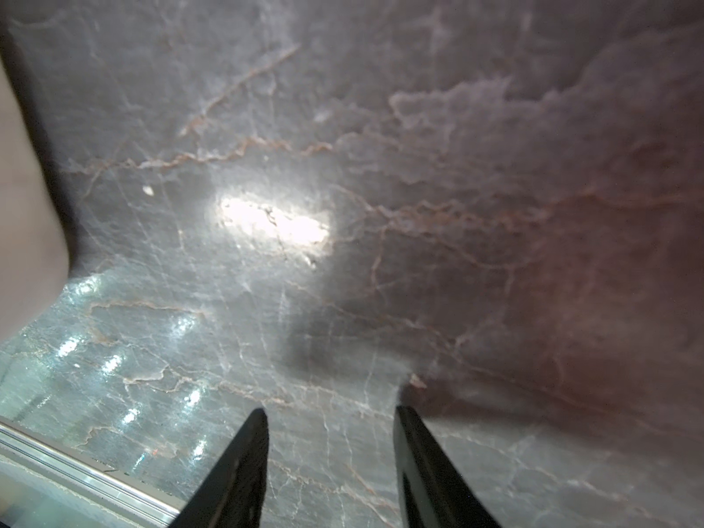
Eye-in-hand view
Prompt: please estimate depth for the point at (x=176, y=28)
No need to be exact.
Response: 6 centimetres

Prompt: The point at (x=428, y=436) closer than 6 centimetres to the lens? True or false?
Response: false

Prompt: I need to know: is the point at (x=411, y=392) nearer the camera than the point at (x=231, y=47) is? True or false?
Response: false

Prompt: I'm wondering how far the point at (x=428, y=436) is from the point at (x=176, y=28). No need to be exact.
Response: 11 centimetres

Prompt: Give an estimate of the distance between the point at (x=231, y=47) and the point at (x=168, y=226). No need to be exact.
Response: 5 centimetres

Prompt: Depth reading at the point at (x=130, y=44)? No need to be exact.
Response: 6 centimetres

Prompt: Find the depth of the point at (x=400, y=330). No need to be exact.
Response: 9 centimetres

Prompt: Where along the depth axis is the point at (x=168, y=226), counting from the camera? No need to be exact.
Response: 9 centimetres

